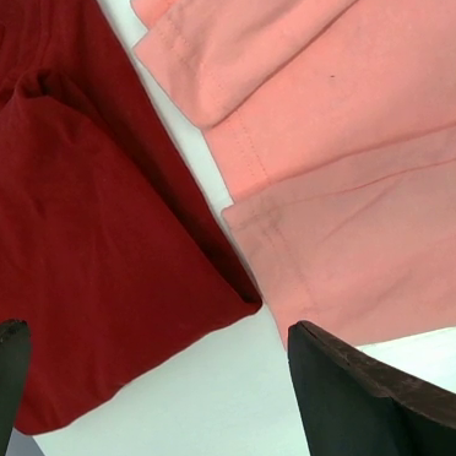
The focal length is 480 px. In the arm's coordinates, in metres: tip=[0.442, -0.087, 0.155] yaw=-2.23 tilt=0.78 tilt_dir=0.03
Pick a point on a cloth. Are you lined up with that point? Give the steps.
Cloth: pixel (57, 215)
Where the gripper would land if lowered vertically: (290, 236)
Offset right in the image ~ -0.151 m
Offset up in the image ~ -0.002 m
Image right, in the arm's axes = (cos(yaw), sin(yaw)) = (cos(-2.23), sin(-2.23)) = (-0.612, -0.790)
Image up, in the arm's axes = (-sin(yaw), cos(yaw)) = (0.790, -0.612)
Move = offset right * image right + offset up * image up = -0.151 * (-0.612, -0.790) + (-0.002) * (0.790, -0.612) = (0.091, 0.121) m
New position = tip + move = (0.442, -0.087) + (0.091, 0.121) = (0.533, 0.034) m
Length of the move = sqrt(0.091**2 + 0.121**2) = 0.151 m
Lined up (within 0.02 m)? 0.151 >= 0.02, so no
